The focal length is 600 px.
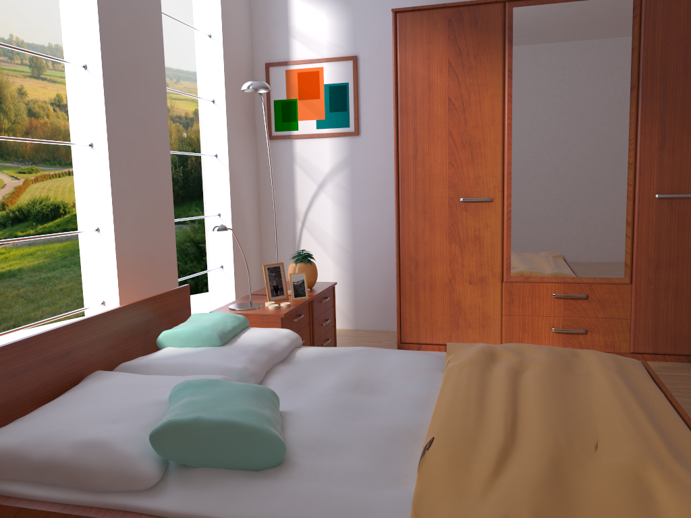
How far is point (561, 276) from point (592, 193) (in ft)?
1.57

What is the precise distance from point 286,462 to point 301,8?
3.32 meters

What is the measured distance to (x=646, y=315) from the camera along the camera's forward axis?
327cm

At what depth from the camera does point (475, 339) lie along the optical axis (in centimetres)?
352

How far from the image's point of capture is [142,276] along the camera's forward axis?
9.45 ft

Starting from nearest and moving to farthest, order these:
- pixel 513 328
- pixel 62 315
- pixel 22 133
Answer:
1. pixel 62 315
2. pixel 513 328
3. pixel 22 133

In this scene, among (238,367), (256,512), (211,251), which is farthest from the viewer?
(211,251)

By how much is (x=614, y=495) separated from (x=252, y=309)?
6.18ft

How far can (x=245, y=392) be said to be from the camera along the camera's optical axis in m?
1.73

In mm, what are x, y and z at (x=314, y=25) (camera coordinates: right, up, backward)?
(-205, 1559, -3990)

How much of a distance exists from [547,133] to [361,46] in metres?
1.39

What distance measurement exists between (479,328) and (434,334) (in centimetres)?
27

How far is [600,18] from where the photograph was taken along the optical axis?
10.3 ft

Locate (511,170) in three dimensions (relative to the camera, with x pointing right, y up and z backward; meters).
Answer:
(0.93, 0.50, -3.35)

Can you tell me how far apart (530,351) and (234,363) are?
1.14 meters

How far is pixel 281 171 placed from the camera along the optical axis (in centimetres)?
418

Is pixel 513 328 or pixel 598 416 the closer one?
pixel 598 416

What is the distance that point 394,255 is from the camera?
159 inches

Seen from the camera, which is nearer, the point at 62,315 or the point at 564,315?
the point at 62,315

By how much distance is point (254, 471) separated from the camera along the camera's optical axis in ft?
4.89

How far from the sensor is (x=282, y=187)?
4193 millimetres

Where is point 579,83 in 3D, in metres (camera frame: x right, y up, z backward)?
(1.25, 0.94, -3.20)

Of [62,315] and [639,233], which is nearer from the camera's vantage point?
[62,315]
